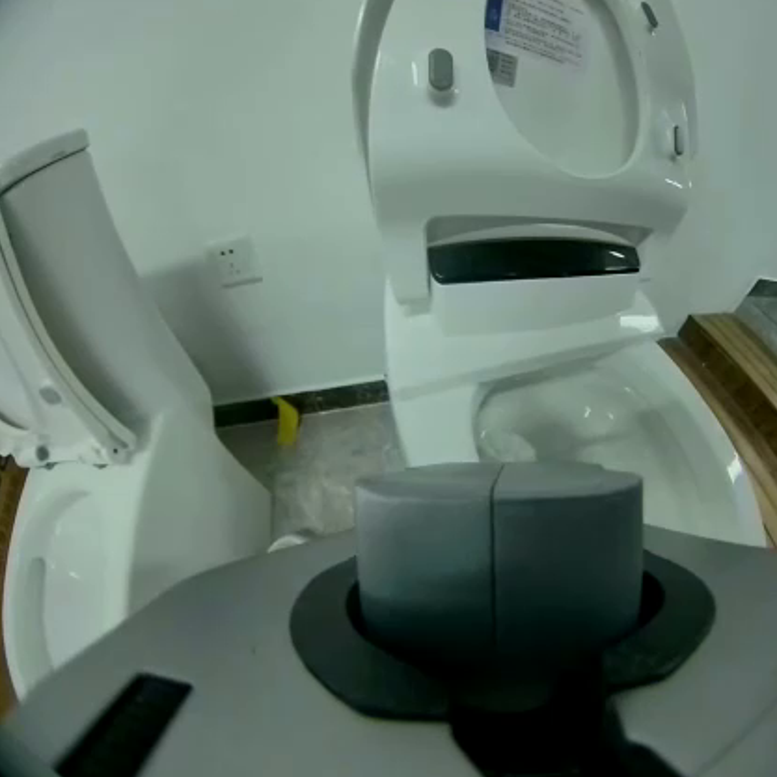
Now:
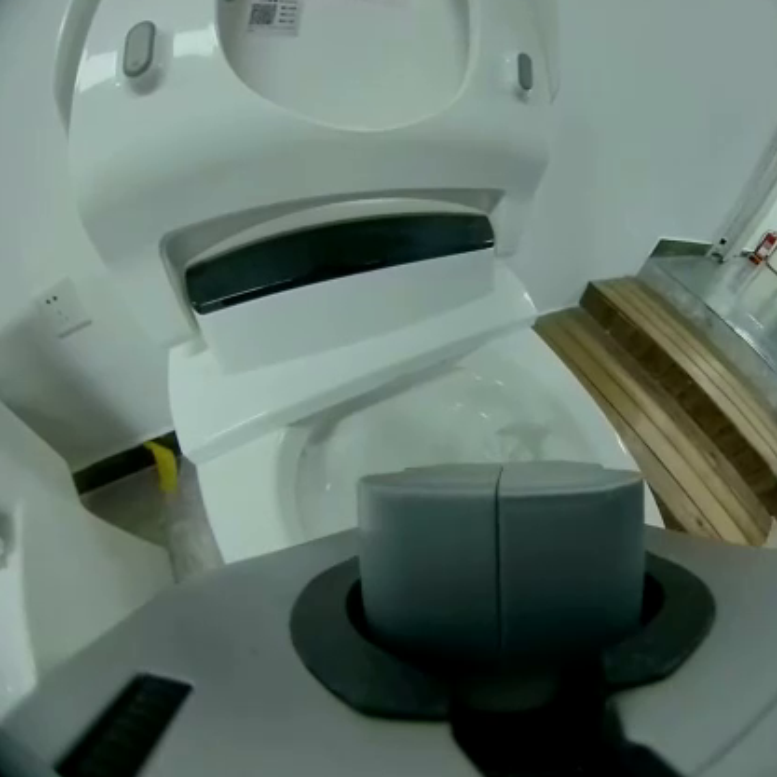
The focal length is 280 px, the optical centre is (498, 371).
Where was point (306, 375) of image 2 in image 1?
[500, 347]
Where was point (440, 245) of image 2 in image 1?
[604, 265]
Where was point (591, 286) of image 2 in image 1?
[691, 319]
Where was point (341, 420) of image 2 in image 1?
[495, 395]
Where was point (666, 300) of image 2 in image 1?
[761, 340]
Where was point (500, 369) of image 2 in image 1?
[631, 373]
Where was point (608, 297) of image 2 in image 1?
[707, 331]
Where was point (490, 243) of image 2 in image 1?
[637, 269]
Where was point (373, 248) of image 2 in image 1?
[562, 261]
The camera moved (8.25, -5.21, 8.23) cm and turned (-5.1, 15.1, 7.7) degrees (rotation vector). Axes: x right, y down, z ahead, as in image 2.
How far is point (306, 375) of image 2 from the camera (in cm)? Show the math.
In image 1: (500, 347)
Lens distortion: too large to triangulate
Depth by eye ≈ 21.7 cm
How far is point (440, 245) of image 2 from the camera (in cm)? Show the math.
In image 1: (604, 265)
Lens distortion: too large to triangulate
Depth by eye ≈ 26.4 cm
